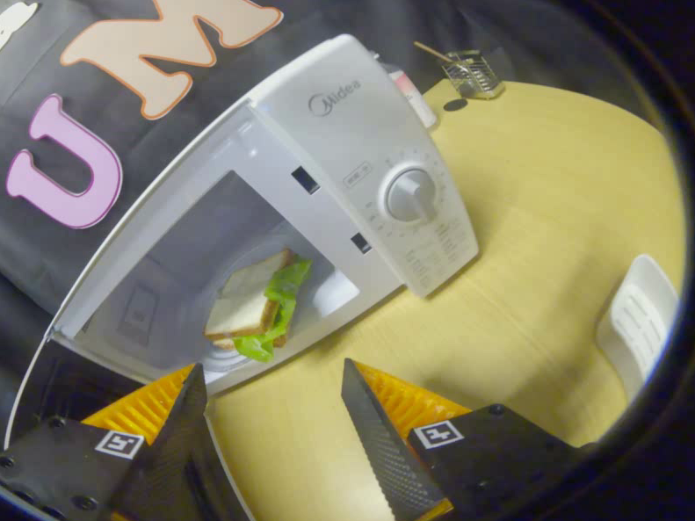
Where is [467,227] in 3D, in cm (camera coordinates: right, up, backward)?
(11.1, 3.2, -23.6)

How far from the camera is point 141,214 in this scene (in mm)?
146

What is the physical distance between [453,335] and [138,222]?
0.281 meters

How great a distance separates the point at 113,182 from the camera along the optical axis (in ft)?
1.242

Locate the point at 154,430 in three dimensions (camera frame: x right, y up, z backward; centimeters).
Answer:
(-6.6, -7.7, -6.9)

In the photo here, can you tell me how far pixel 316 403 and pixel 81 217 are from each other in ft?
1.965

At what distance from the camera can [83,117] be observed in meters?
0.274

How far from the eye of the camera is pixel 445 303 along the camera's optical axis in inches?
10.57

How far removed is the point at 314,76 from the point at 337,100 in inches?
0.76

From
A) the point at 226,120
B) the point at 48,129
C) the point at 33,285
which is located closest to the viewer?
the point at 226,120

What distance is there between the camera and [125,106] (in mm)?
307

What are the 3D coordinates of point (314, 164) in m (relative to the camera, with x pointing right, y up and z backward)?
(-0.016, 0.061, -0.150)

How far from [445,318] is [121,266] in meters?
0.290

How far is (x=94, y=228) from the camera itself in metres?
0.405

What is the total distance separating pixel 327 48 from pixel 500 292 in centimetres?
25.8

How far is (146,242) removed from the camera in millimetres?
161

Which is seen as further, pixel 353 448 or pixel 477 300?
pixel 477 300

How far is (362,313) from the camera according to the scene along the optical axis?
0.309m

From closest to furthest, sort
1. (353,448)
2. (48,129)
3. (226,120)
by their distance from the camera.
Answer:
(226,120) < (353,448) < (48,129)

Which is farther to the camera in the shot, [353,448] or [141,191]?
[141,191]

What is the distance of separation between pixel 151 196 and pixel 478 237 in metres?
0.311

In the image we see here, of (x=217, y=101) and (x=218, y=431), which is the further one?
(x=217, y=101)

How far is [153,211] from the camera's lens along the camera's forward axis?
0.490 ft
